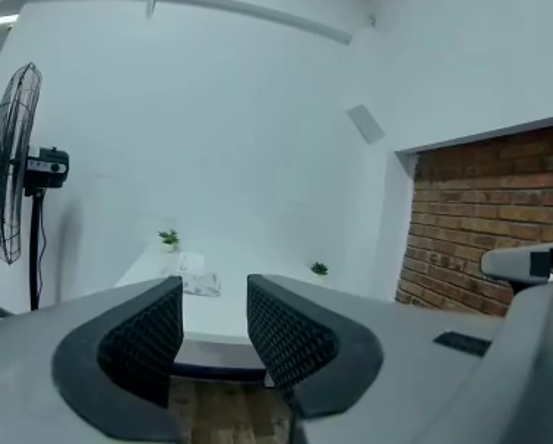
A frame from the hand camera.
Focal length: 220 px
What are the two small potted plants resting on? The small plants are on the white table.
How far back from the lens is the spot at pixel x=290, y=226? 1133 millimeters
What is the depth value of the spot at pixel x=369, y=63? 1021 millimeters
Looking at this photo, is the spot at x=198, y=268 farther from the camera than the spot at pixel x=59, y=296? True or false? false
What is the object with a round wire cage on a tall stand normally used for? Blowing air to cool people
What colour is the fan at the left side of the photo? The fan is black.
